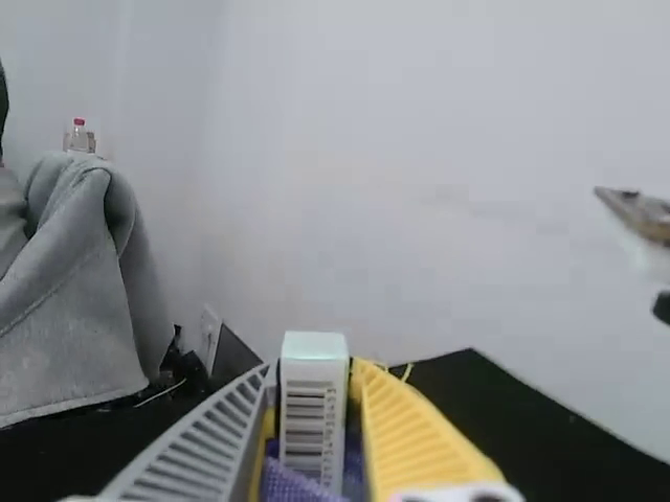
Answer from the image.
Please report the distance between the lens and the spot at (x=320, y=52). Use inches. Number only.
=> 32.2
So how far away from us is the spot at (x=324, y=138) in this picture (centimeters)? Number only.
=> 82.4
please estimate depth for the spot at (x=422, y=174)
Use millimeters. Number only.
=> 681
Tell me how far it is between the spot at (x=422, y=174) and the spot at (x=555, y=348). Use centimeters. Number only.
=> 28.6
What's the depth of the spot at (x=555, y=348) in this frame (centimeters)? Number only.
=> 55.5
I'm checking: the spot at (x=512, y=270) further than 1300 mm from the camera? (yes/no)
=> no
